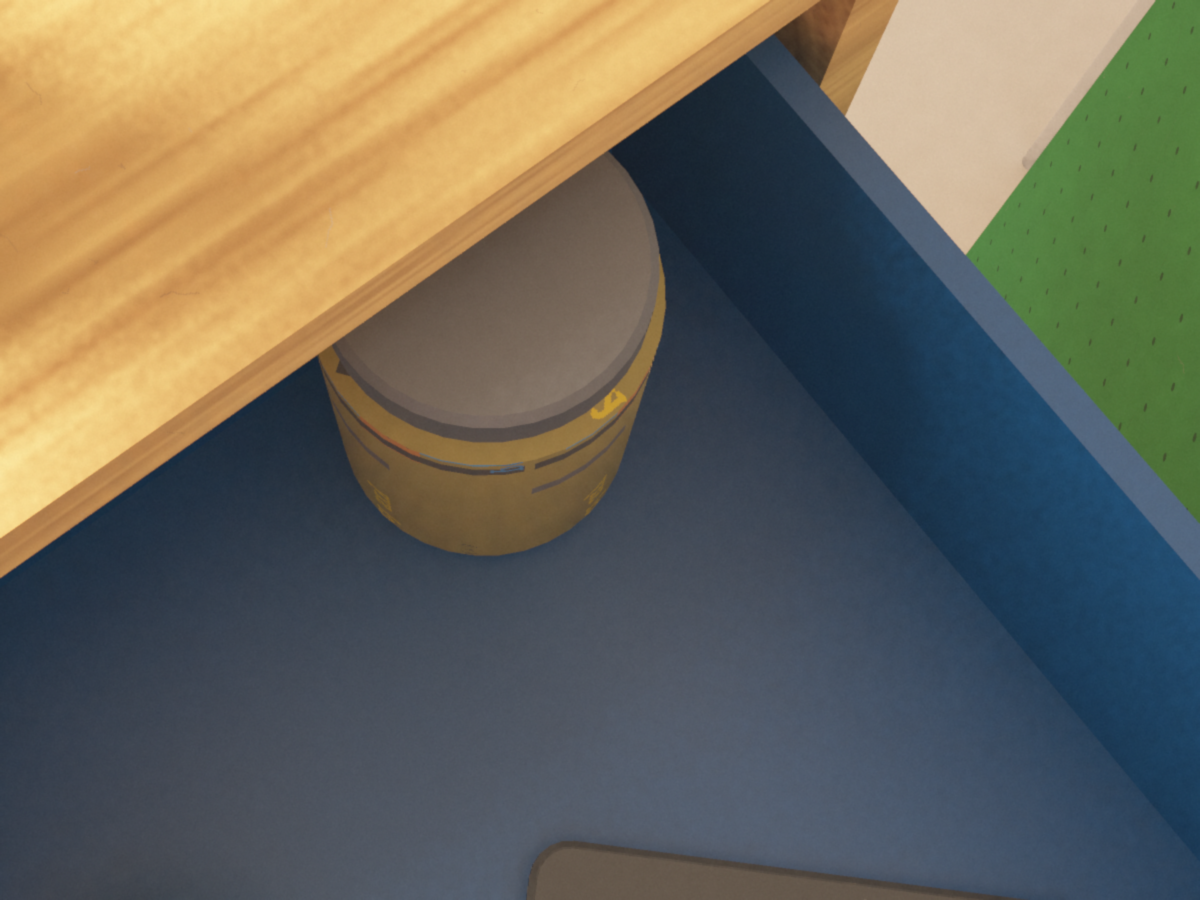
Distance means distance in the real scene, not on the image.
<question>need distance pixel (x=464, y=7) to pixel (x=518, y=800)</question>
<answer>The vector from pixel (x=464, y=7) to pixel (x=518, y=800) has a length of 21.0cm.</answer>
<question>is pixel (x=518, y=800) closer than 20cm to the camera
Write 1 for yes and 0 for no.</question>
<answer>0</answer>
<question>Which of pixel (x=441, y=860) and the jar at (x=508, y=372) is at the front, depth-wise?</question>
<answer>Between pixel (x=441, y=860) and the jar at (x=508, y=372), the one more in the foreground is the jar at (x=508, y=372).</answer>
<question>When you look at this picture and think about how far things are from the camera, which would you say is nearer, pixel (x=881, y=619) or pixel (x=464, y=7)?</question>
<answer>The nearer to the camera, of pixel (x=881, y=619) and pixel (x=464, y=7), is pixel (x=464, y=7).</answer>
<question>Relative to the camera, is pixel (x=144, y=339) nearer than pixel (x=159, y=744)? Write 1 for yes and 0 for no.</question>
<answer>1</answer>
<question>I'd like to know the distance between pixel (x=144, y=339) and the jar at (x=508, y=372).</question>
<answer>A string stretched from pixel (x=144, y=339) to the jar at (x=508, y=372) would measure 7.5cm.</answer>
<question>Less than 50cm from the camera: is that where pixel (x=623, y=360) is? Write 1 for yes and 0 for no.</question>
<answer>1</answer>
